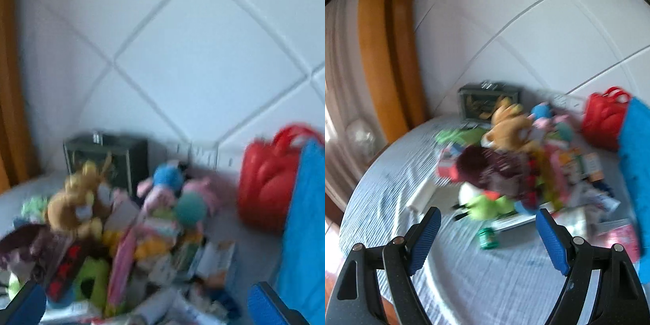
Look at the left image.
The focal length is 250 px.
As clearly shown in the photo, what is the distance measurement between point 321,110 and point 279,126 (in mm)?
137

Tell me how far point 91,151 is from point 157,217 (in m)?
0.305

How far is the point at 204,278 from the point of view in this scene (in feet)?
1.413

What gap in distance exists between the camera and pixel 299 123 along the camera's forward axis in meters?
0.612

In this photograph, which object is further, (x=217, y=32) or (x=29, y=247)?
(x=217, y=32)

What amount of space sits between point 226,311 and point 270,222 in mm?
319

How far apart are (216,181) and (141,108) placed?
320 millimetres

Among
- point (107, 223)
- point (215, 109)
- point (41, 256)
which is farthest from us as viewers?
point (215, 109)

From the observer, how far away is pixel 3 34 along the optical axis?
2.326ft

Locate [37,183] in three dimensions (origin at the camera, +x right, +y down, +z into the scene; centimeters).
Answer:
(-45.0, 6.4, 80.3)

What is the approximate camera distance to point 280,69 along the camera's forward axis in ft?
1.933

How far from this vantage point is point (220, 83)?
64.8 centimetres

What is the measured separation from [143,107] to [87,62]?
0.821ft

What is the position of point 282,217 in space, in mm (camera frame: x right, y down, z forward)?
(320, 135, 584)

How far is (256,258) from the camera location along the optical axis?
1.775 ft

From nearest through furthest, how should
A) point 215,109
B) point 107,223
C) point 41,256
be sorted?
point 41,256
point 107,223
point 215,109

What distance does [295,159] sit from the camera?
1.787 ft

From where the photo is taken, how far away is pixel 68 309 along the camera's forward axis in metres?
0.334

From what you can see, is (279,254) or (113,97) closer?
(279,254)

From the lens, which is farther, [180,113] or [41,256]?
[180,113]

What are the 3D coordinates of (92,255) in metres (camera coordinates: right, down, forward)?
(-0.127, 0.167, 0.410)

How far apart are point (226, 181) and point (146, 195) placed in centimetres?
24.7

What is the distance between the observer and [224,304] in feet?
1.230
